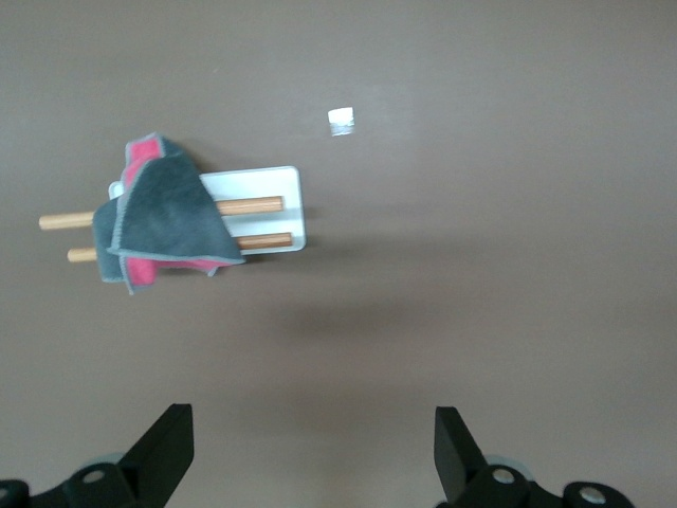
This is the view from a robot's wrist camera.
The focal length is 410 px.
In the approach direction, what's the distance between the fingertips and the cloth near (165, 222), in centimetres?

About 22.8 cm.

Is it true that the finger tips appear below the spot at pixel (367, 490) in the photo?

No.

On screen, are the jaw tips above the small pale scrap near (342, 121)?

No.

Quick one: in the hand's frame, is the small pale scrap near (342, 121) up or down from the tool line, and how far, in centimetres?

Up by 19.8 cm.

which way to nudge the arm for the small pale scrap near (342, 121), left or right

Right.

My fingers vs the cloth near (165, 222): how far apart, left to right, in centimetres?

Left by 15.6 cm.

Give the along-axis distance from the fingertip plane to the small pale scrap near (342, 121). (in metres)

About 0.350 m.

